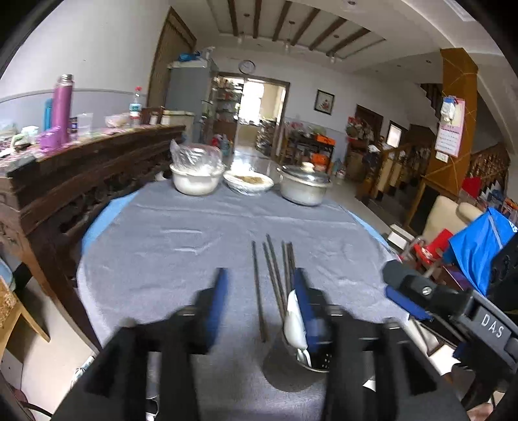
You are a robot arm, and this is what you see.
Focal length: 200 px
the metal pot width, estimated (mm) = 188
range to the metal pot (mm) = 672
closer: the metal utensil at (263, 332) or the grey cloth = metal utensil
